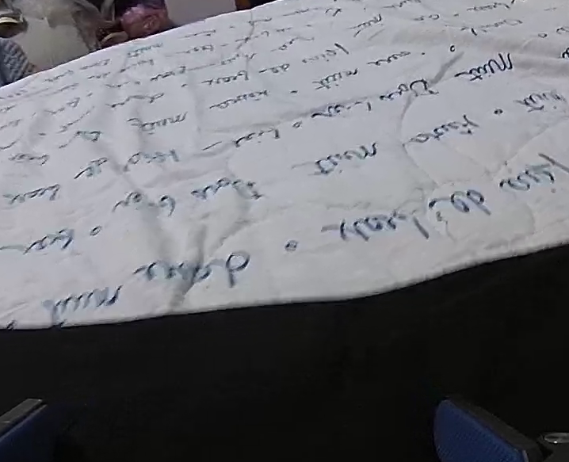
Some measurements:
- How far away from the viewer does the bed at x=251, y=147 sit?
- 332 mm
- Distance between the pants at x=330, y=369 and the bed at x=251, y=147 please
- 187 mm
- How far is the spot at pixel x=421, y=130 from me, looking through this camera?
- 310 mm
